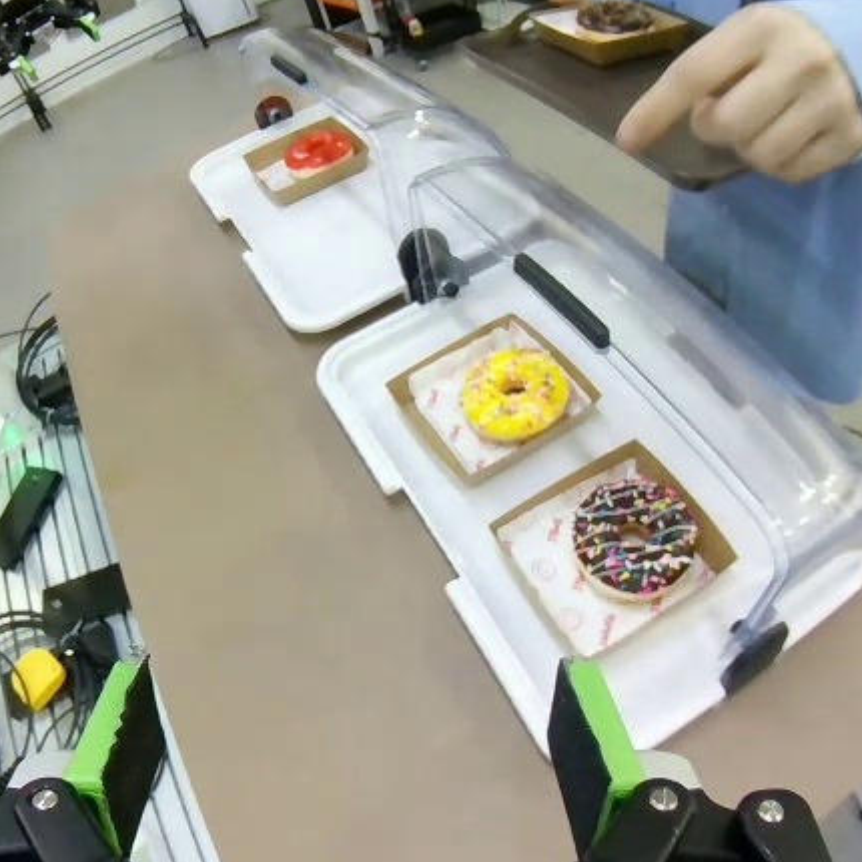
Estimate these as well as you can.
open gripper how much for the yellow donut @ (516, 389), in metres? 0.091 metres.
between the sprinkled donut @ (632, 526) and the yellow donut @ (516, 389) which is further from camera The yellow donut.
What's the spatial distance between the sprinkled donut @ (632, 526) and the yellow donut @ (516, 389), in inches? 6.9 inches.
